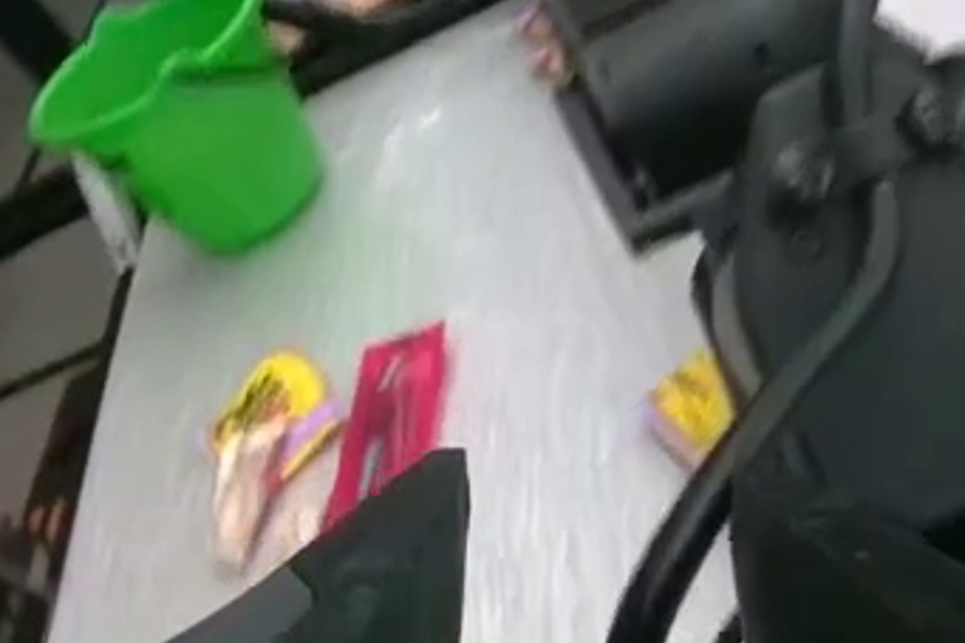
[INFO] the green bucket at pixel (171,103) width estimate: 18 centimeters
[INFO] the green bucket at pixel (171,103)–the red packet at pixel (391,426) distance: 23 centimeters
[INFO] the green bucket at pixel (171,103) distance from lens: 52 centimeters
